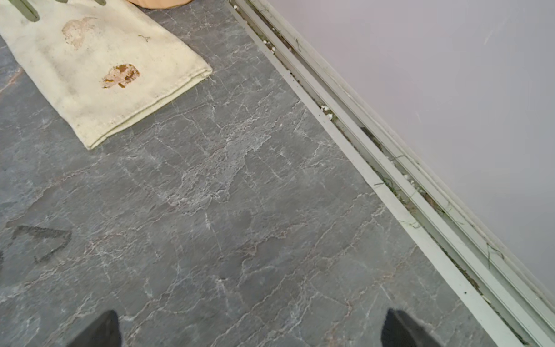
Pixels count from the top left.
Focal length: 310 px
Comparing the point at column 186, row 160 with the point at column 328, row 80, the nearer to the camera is the point at column 186, row 160.
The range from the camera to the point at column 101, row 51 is 11.3 inches.
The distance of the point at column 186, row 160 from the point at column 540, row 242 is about 10.2 inches.
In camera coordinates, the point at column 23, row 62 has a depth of 11.0 inches.
